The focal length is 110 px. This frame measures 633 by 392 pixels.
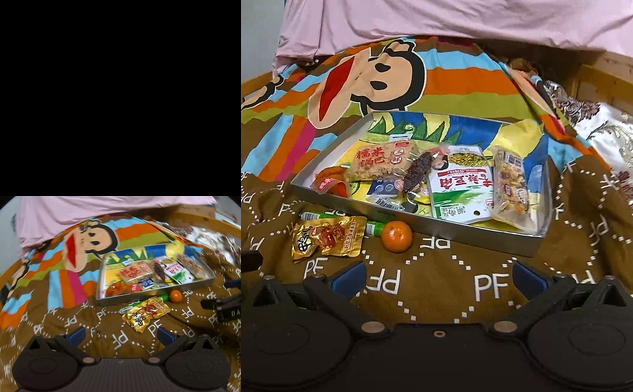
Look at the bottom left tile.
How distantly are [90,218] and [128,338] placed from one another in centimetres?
69.6

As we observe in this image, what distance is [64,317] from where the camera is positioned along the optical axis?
0.251 meters

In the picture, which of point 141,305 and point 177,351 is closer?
point 177,351

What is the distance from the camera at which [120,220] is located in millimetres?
520

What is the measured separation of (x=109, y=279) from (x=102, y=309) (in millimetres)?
127

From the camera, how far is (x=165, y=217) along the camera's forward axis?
2.084ft

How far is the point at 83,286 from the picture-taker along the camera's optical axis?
0.346m

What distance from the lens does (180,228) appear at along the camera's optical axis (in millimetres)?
488

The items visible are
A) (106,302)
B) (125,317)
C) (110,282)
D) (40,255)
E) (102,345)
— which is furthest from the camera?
(40,255)

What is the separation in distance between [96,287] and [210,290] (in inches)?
13.61

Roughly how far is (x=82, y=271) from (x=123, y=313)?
0.262m

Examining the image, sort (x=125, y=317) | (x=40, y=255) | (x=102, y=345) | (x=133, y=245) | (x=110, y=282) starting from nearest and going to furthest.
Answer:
(x=102, y=345) < (x=125, y=317) < (x=110, y=282) < (x=133, y=245) < (x=40, y=255)

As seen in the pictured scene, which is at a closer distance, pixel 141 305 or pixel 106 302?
pixel 141 305

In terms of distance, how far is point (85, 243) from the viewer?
46.0cm

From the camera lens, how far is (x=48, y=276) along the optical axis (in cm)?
35.0

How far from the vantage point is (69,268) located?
407 mm

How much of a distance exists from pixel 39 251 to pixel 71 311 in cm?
65.0

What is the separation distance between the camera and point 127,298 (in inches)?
10.99

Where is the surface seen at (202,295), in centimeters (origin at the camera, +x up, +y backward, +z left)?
(1.4, -24.2, -21.5)

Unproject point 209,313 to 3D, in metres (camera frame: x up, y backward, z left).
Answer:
(-0.030, -0.203, -0.209)

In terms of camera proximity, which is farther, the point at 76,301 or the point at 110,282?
the point at 110,282

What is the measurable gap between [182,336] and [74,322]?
22.4 centimetres

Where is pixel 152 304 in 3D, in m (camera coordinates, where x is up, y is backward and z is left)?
(-0.009, -0.258, -0.075)
